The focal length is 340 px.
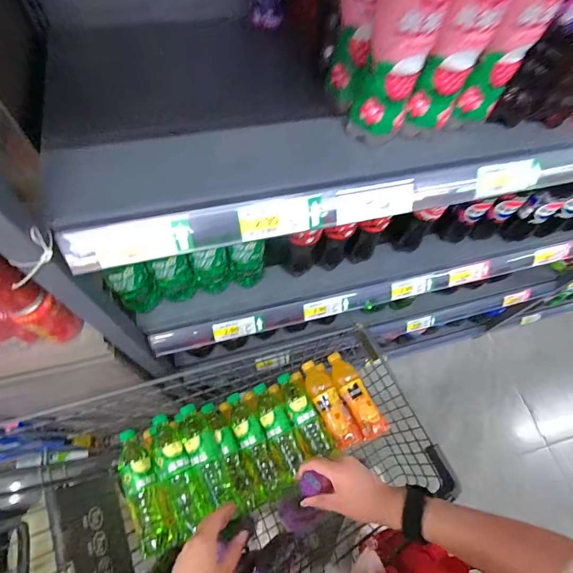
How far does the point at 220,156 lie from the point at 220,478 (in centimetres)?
61.3

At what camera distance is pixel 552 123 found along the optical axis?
1.492 ft

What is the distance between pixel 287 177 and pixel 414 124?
0.191 metres

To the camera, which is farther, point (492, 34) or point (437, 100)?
point (437, 100)

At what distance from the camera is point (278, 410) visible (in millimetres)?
780

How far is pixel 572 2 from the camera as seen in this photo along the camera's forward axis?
0.331 meters

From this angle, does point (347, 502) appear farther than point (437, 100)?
Yes

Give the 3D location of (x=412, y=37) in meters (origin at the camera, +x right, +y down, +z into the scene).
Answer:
(0.114, -0.225, 0.310)

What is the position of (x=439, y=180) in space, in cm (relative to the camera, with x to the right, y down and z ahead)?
(21.8, -15.1, 48.7)

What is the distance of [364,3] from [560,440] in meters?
1.699

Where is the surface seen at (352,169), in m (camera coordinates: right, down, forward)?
(0.097, -0.172, 0.504)

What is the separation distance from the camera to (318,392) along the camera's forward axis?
0.786 metres

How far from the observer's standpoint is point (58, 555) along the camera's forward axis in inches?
20.19

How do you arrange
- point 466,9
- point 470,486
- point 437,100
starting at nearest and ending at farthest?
point 466,9 < point 437,100 < point 470,486

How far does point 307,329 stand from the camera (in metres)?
0.903

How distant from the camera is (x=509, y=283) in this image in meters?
1.071

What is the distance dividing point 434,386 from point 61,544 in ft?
4.298

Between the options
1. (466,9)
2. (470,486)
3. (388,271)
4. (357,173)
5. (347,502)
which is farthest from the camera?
(470,486)

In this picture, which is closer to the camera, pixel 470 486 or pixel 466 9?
pixel 466 9

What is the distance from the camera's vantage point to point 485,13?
30.6 centimetres

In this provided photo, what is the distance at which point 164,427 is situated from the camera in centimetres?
74.9

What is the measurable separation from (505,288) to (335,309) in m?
0.739

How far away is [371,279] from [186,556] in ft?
1.873
